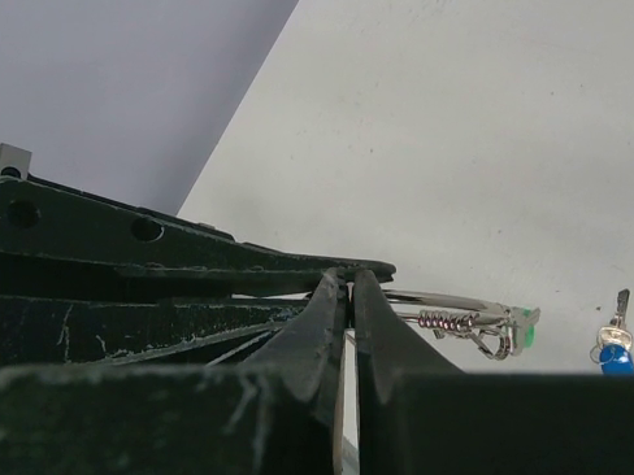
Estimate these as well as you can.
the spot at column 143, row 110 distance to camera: 76.9 centimeters
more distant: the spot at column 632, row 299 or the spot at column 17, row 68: the spot at column 17, row 68
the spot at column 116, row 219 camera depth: 15.5 centimeters
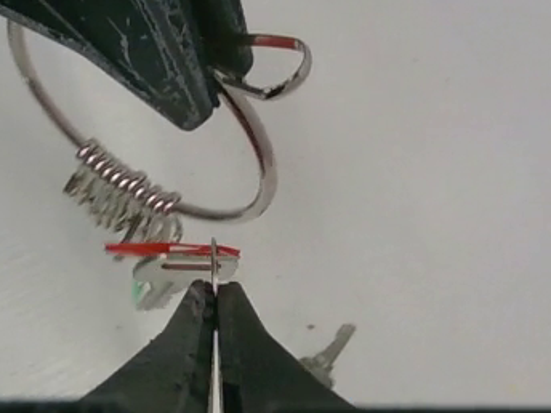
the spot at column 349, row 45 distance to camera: 44.8 centimeters
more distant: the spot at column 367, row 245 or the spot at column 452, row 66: the spot at column 452, row 66
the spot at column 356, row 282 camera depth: 38.6 centimeters
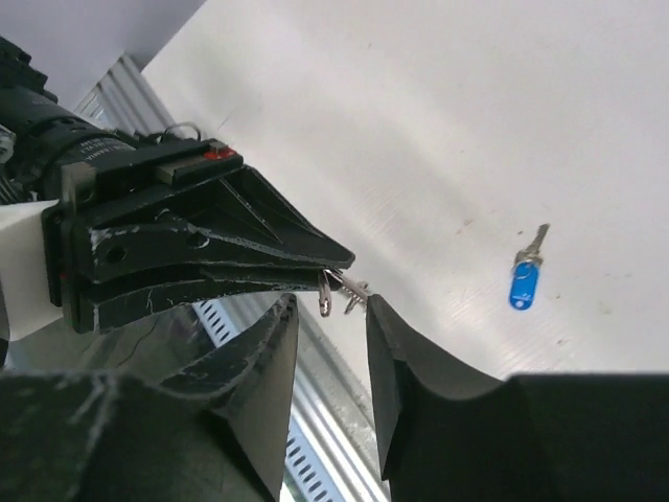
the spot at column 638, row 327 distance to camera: 36.3 centimeters
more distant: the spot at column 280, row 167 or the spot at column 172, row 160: the spot at column 280, row 167
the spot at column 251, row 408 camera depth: 6.7 centimeters
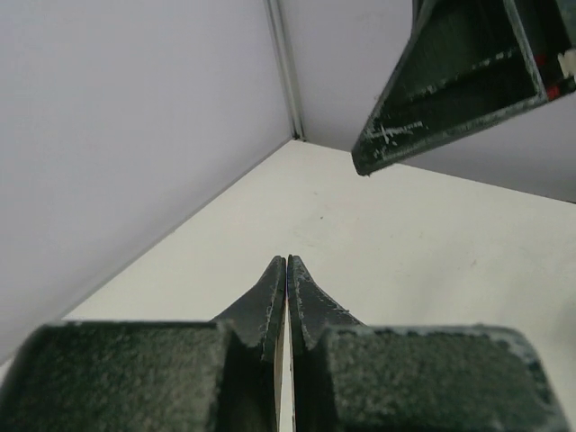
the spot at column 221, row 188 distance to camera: 83.4 centimeters
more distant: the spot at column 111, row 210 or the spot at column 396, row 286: the spot at column 111, row 210
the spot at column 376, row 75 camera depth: 73.8 centimeters
